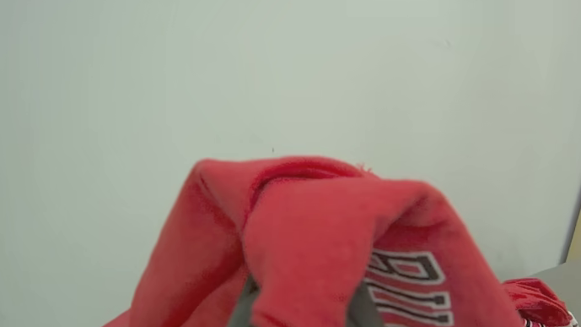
The spot at pixel (269, 326) sits 6.5 cm from the camera.
The camera is separated from the spot at pixel (26, 255) by 54.3 cm.
The distance from the camera to the spot at pixel (498, 167) minus the distance to the spot at pixel (214, 17) comes out to 54.7 cm.
Depth-wise, of the spot at pixel (197, 281) and the spot at pixel (246, 132), the nearer is the spot at pixel (197, 281).
The spot at pixel (274, 84) lies at roughly 72.3 cm from the camera.
